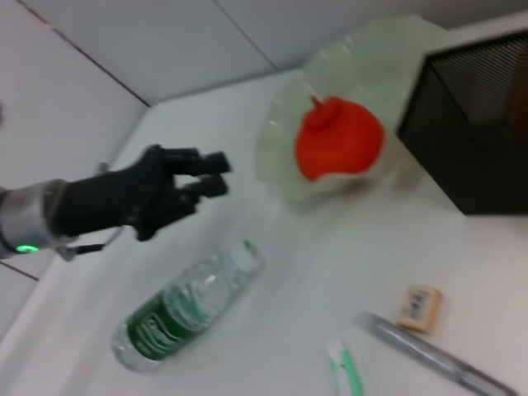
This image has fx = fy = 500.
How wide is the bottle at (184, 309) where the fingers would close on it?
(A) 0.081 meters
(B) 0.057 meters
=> B
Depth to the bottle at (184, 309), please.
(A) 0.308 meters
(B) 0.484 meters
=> B
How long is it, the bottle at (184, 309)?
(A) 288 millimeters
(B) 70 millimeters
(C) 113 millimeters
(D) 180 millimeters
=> D
